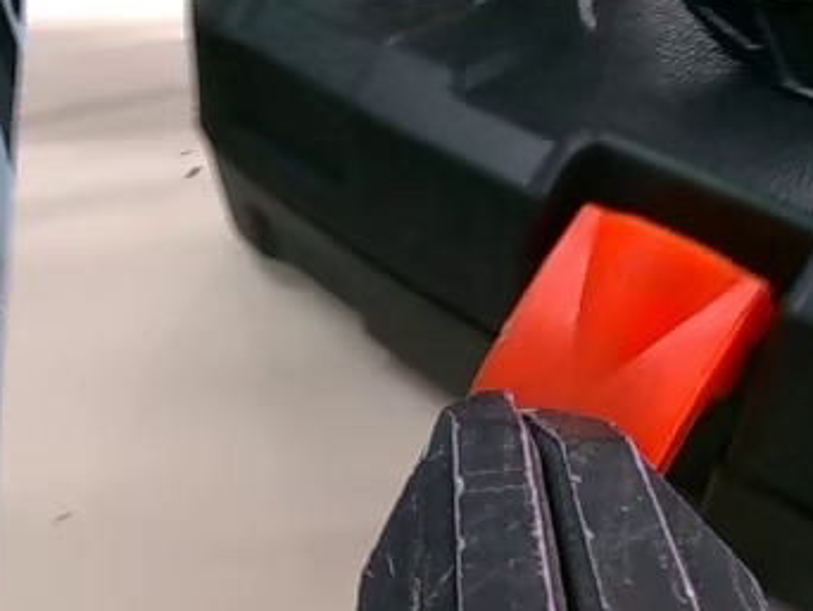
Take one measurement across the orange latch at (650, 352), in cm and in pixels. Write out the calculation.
True size ≈ 2.8 cm
Opposite edges: (529, 284), (728, 396)
Size in the image = √((728 − 529)² + (396 − 284)²) = 228 px
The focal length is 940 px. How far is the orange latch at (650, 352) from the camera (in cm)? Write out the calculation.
Distance = focal length × true size / size in the image = 940 × 2.8 / 228 = 11.5 cm
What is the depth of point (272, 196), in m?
0.183
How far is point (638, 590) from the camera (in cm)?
6.5
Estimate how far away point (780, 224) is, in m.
0.118
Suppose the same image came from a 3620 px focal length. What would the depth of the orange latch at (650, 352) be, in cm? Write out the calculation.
Distance = focal length × true size / size in the image = 3620 × 2.8 / 228 = 44.5 cm
